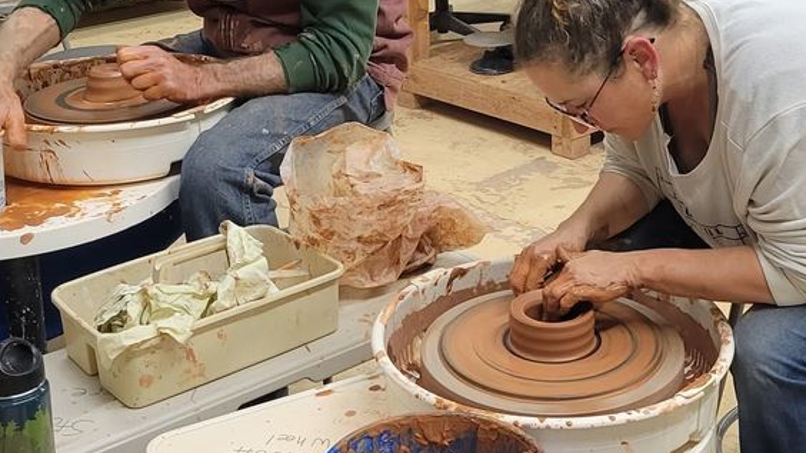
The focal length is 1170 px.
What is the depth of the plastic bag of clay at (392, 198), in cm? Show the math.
Endpoints: (295, 140), (429, 264)
True size ≈ 30.8 cm
Size in pixels = √((429 − 295)² + (264 − 140)²) = 183 px
Depth = focal length × true size / size in pixels = 1170 × 30.8 / 183 = 196.9 cm
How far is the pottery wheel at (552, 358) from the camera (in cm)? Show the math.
Endpoints: (415, 348), (689, 366)
True size ≈ 35.2 cm
Size in pixels = √((689 − 415)² + (366 − 348)²) = 275 px
Depth = focal length × true size / size in pixels = 1170 × 35.2 / 275 = 149.8 cm
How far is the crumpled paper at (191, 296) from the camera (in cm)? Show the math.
Endpoints: (98, 345), (266, 256)
True size ≈ 27.5 cm
Size in pixels = √((266 − 98)² + (345 − 256)²) = 190 px
Depth = focal length × true size / size in pixels = 1170 × 27.5 / 190 = 169.3 cm
